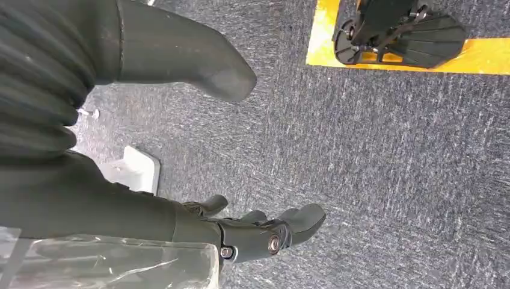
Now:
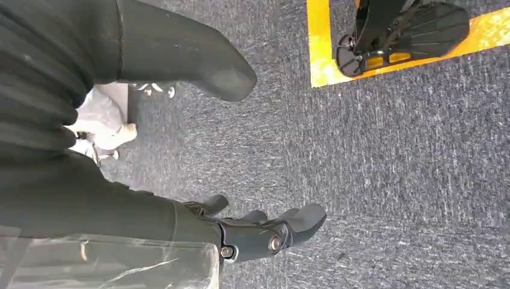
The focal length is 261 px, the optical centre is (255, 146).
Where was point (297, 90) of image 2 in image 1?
[291, 62]
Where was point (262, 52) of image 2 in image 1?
[266, 12]
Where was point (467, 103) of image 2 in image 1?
[435, 119]
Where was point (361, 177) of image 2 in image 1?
[327, 161]
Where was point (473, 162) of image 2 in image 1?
[422, 171]
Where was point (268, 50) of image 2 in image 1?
[273, 12]
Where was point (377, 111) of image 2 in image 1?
[358, 104]
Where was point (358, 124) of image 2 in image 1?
[338, 111]
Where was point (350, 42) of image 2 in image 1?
[350, 31]
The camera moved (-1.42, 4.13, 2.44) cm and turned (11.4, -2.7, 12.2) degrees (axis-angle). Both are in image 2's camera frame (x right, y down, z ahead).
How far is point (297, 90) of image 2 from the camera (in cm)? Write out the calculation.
Match in image 1: (291, 62)
Lens distortion: small
Corrected for the turn = (291, 62) rotated by (-11.4, 2.7, -12.2) degrees = (289, 109)
Parallax in y = 109 − 90 = 19 px
Pixels from centre = 109 − 146 = -37 px
Depth = (focal length × move down − pixels from centre × move ahead) / parallax = (261 × 4.13 − (-37) × 2.44) / 19 = (1077.93 − (-90.28)) / 19 = 1168.21 / 19 = 61.5 cm
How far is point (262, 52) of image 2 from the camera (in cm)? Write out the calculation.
Match in image 1: (266, 12)
Lens distortion: small
Corrected for the turn = (266, 12) rotated by (-11.4, 2.7, -12.2) degrees = (256, 71)
Parallax in y = 71 − 52 = 19 px
Pixels from centre = 71 − 146 = -75 px
Depth = (focal length × move down − pixels from centre × move ahead) / parallax = (261 × 4.13 − (-75) × 2.44) / 19 = (1077.93 − (-183)) / 19 = 1260.93 / 19 = 66.4 cm
